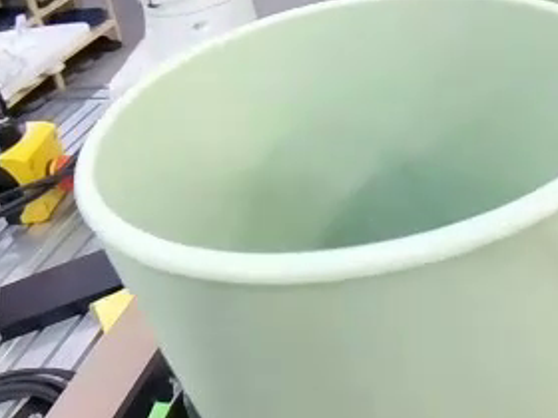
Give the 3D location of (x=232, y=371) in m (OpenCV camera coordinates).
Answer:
(-0.006, 0.021, 0.091)

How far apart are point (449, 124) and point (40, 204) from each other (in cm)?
63.5

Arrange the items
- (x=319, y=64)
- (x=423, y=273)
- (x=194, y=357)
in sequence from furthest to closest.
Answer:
(x=319, y=64), (x=194, y=357), (x=423, y=273)

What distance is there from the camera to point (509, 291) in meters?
0.075

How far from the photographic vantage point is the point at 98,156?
110 mm

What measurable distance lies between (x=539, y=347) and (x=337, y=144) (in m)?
0.071

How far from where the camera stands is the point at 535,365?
0.291 ft

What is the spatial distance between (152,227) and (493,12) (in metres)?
0.071

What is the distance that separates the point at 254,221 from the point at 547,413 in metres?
0.072

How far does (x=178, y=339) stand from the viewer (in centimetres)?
9.6

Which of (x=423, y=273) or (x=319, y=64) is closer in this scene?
(x=423, y=273)

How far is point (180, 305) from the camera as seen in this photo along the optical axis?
87 millimetres

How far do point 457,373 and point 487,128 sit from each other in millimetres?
66

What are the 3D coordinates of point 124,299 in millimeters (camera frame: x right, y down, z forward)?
(-120, 69, 547)

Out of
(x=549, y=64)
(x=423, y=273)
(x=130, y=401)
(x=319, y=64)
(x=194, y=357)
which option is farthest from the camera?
(x=130, y=401)

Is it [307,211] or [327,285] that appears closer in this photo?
[327,285]

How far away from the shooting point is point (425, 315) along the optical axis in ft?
0.247

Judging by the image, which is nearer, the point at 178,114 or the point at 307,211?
the point at 178,114

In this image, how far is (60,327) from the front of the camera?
0.572m

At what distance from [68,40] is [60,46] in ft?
0.062

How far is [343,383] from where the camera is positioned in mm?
86

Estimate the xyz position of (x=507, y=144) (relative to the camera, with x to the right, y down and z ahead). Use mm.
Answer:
(44, -13, 134)

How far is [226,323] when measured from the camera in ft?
0.277
